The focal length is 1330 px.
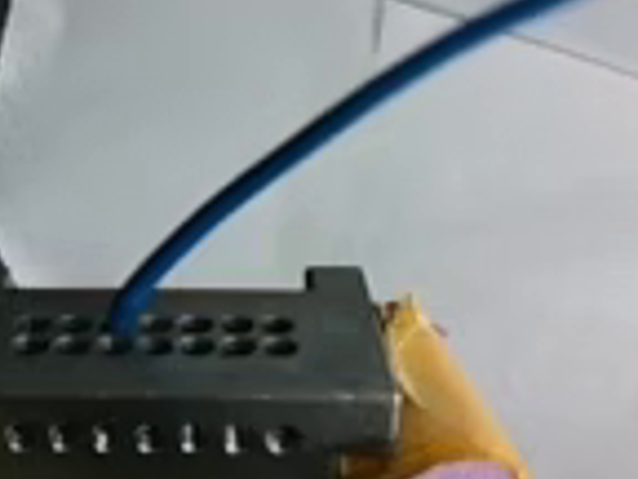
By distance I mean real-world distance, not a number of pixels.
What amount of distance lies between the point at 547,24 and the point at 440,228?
9.2 cm

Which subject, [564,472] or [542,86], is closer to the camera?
[542,86]

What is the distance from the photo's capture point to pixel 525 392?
0.531 meters

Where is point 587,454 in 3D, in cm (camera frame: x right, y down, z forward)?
(10.0, 8.1, 53.2)

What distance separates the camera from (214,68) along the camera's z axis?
20.15 inches

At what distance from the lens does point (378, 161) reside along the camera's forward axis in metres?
0.504

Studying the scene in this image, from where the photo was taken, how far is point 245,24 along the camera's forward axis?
497 millimetres

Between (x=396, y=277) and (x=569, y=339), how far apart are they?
67 mm

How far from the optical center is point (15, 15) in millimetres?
542

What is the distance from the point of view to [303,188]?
52.5 cm

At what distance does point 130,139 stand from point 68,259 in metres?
0.081

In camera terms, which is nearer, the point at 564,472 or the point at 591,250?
the point at 591,250

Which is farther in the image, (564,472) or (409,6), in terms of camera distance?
(564,472)

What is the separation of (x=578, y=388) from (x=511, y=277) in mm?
50

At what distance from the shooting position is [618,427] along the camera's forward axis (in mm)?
520

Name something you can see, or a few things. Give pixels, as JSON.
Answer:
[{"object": "dark grey connector", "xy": [157, 379]}, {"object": "blue cable", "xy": [520, 11]}]

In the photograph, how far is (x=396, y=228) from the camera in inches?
20.29

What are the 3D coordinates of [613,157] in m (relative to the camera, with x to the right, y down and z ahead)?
(0.097, -0.028, 0.464)
